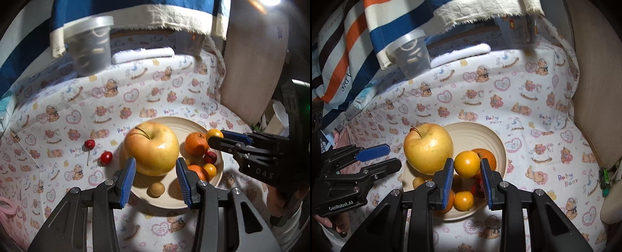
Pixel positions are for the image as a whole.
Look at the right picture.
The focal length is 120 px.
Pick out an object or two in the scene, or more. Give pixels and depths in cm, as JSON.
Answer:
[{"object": "small yellow-orange fruit", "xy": [467, 164], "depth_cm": 11.2}, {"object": "big yellow apple", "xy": [428, 148], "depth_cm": 16.4}, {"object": "cream plate", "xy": [498, 141], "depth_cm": 19.8}]

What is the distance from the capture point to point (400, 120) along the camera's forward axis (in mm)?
324

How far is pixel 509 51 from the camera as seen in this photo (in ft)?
0.603

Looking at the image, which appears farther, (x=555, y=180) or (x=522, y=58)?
(x=522, y=58)

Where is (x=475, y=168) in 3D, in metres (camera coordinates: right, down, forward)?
(0.009, 0.037, 0.114)

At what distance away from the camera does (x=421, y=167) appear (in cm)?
16.6

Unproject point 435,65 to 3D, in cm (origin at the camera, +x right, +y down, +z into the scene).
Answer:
(-7.0, -14.6, 23.1)

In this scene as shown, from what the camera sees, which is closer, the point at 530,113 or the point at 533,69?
the point at 533,69

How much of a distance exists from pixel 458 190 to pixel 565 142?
217mm

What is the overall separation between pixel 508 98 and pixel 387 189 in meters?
0.353

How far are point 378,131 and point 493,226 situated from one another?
0.470 meters

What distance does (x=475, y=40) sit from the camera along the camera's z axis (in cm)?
27.7

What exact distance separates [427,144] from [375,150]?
0.280ft

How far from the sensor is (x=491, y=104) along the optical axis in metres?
0.266

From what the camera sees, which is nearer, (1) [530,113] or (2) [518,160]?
(2) [518,160]

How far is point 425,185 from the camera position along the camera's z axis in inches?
2.96

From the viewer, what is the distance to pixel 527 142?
211 millimetres

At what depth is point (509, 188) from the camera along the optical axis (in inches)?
2.92
